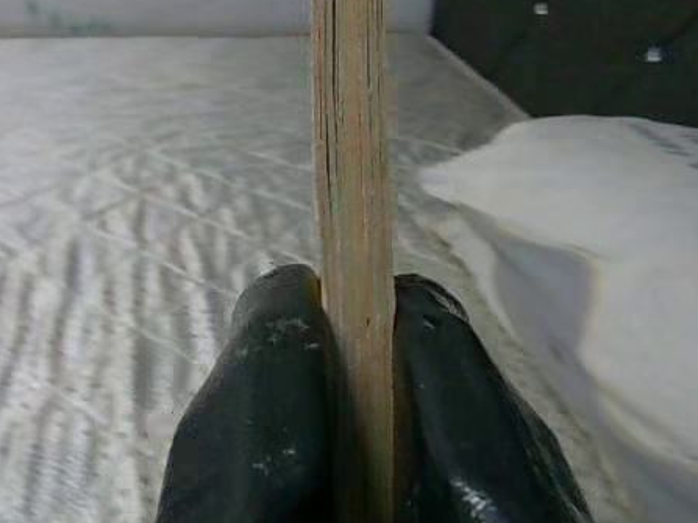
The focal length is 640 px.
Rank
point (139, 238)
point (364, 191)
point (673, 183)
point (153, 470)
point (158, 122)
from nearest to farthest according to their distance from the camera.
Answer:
1. point (364, 191)
2. point (153, 470)
3. point (673, 183)
4. point (139, 238)
5. point (158, 122)

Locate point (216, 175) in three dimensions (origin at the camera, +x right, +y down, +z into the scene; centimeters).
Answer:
(-17.7, -11.4, 83.2)

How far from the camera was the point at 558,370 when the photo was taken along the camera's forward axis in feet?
1.79

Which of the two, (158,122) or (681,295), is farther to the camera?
(158,122)

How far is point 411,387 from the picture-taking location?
0.07 m

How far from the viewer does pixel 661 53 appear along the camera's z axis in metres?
0.81

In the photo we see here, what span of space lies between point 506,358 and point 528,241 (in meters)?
0.12

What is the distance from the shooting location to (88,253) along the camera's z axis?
2.198 feet

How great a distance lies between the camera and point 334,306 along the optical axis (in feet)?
0.26

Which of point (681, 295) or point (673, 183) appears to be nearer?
point (681, 295)

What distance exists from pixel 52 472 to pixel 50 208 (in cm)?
38.2

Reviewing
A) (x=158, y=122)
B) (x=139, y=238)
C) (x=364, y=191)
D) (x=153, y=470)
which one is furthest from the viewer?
(x=158, y=122)

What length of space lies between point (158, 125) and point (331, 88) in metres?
0.92

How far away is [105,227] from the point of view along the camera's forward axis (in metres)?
0.71

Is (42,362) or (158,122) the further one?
(158,122)

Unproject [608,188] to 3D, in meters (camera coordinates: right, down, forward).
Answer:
(0.228, -0.065, 0.576)

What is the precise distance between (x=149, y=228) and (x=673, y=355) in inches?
21.16

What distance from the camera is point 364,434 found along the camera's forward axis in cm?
7.7

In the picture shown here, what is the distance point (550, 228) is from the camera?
57.5cm

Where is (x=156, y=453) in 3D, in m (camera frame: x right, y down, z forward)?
(-0.148, 0.148, 0.477)

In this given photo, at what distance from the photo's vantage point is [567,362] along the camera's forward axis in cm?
52.4

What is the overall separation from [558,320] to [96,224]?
0.51 m

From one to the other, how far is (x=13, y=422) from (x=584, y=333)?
1.488 ft
